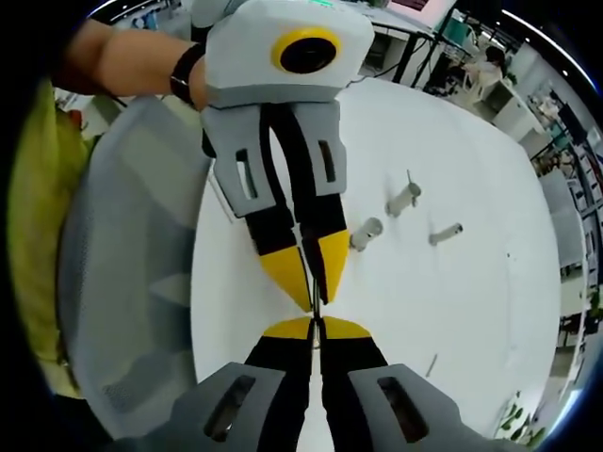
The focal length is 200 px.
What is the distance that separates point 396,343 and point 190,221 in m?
0.342

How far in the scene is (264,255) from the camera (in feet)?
0.322

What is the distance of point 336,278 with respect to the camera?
11.7 cm

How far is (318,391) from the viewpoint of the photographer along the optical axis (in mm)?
186

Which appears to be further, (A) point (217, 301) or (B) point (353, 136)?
(B) point (353, 136)

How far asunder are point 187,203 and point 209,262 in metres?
0.106

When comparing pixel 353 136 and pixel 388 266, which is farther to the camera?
pixel 353 136

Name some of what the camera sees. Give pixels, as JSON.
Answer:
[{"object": "cotter pin", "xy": [317, 309]}]

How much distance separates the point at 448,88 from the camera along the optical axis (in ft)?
4.414

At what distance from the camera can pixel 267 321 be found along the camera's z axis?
0.693 feet

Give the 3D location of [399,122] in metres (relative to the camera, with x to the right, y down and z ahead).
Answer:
(0.180, -0.220, 0.341)

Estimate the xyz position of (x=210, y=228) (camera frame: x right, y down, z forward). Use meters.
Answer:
(-0.134, -0.002, 0.241)

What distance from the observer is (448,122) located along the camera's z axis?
37.7cm

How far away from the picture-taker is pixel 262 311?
0.215 metres

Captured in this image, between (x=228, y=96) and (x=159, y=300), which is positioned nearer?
(x=228, y=96)

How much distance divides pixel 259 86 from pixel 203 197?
22.7 centimetres

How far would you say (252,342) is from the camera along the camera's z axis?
0.661 ft

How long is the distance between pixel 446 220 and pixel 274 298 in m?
0.288
